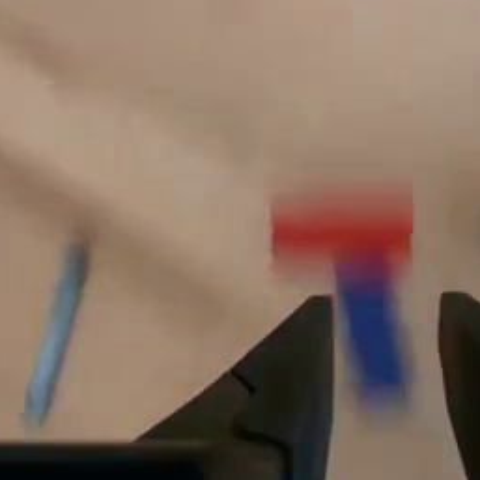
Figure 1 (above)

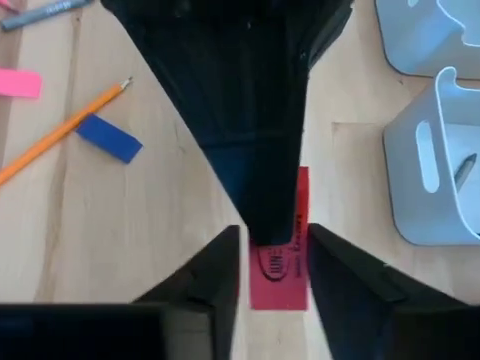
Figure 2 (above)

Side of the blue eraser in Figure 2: left.
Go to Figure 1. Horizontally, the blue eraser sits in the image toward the right.
